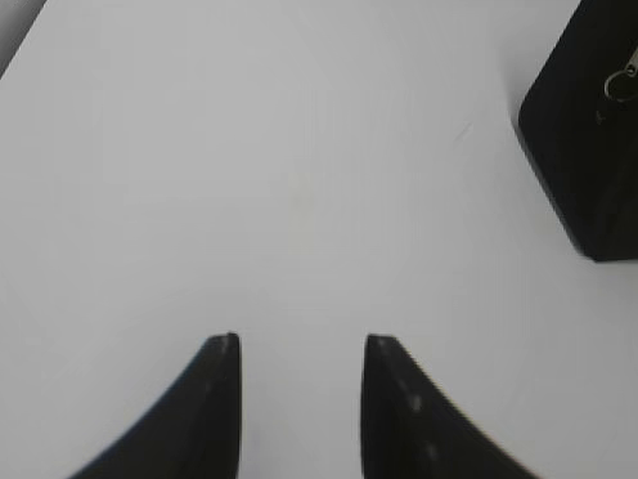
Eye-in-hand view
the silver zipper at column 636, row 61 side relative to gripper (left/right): right
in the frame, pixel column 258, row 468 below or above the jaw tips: below
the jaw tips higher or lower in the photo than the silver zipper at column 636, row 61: lower
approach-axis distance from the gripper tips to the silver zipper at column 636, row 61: 11 inches
